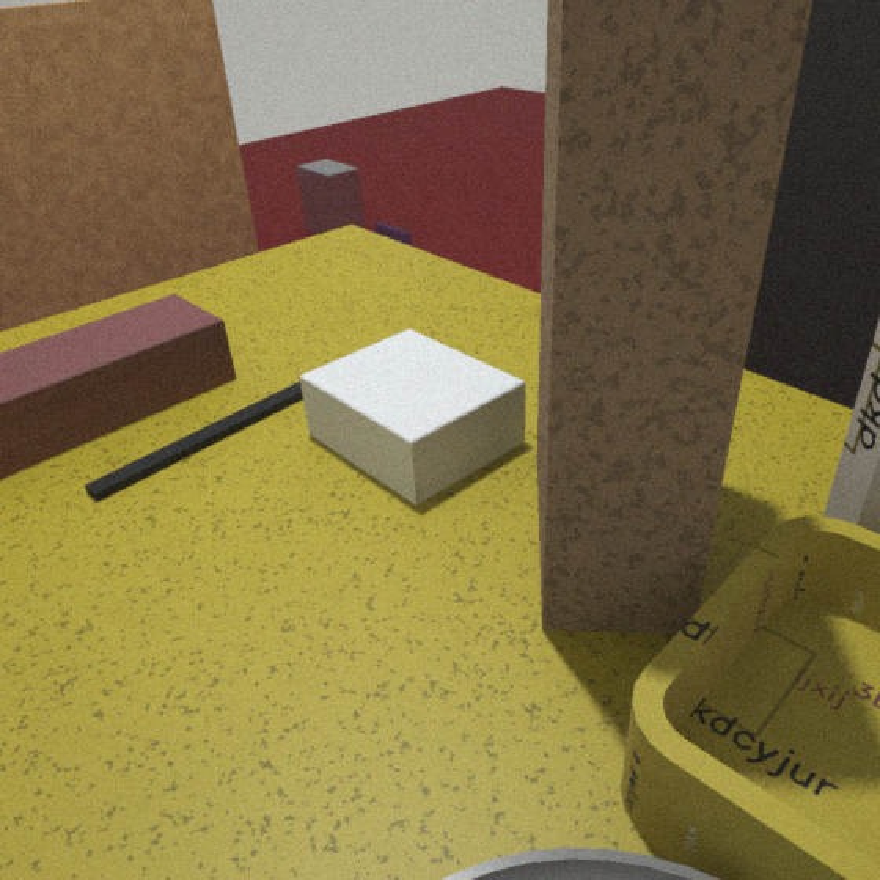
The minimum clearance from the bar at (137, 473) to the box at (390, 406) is 0.03 metres.
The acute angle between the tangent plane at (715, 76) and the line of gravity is 0°.
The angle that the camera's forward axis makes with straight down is 56°.
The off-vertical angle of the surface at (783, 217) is 0°.
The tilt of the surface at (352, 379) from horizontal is 0°.
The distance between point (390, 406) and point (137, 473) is 0.13 metres.
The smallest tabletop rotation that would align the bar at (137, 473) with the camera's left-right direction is 46°.
